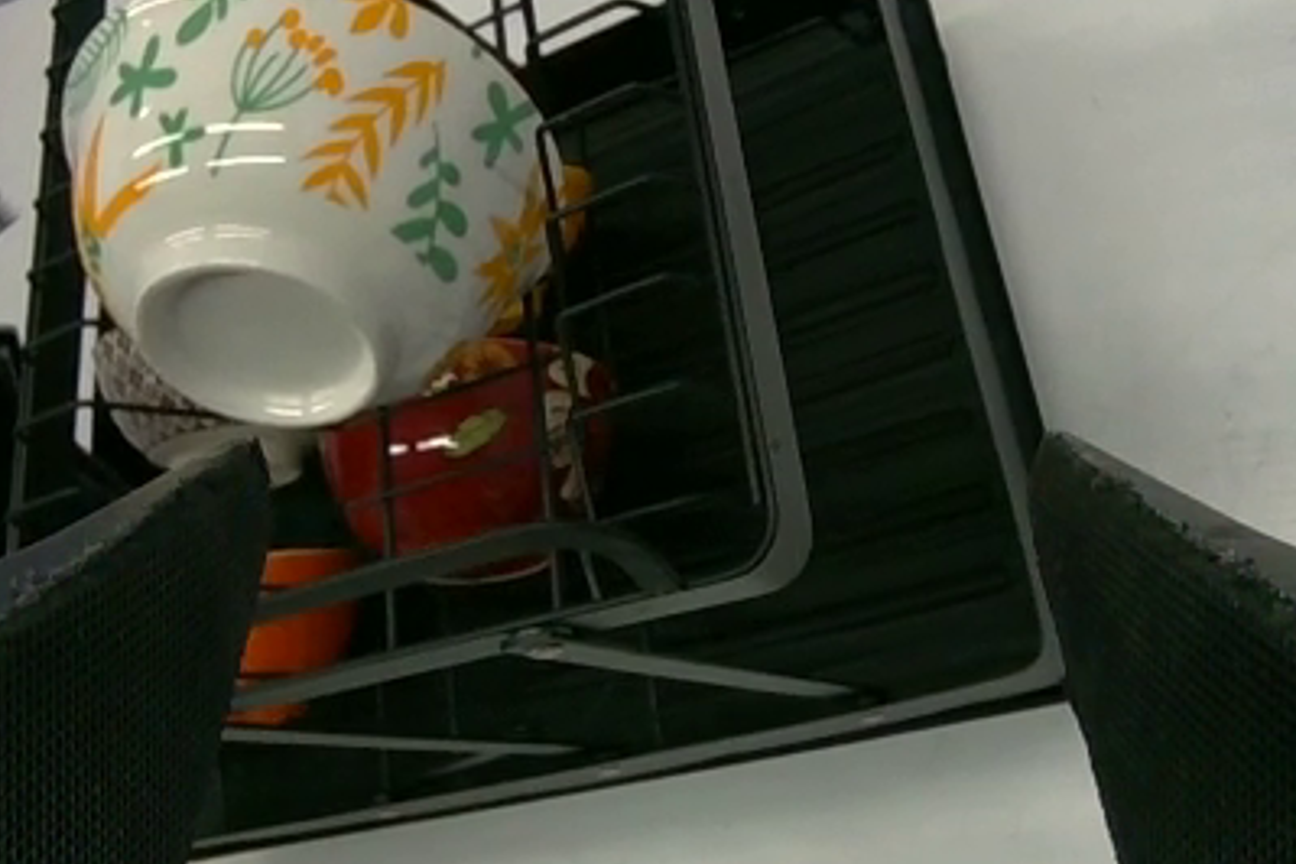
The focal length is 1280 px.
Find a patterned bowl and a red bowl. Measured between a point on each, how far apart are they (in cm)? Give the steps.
Patterned bowl: pixel (306, 167), depth ≈ 25.2 cm
Red bowl: pixel (466, 459), depth ≈ 44.6 cm
Gap in the image plane ≈ 8.4 cm
Depth gap = 44.6 − 25.2 = 19.4 cm
Distance = √(gap in the image plane² + depth gap²) = √(8.4² + 19.4²) = 21.1 cm
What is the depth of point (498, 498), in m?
0.45
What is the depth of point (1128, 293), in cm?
49.1
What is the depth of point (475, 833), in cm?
54.7
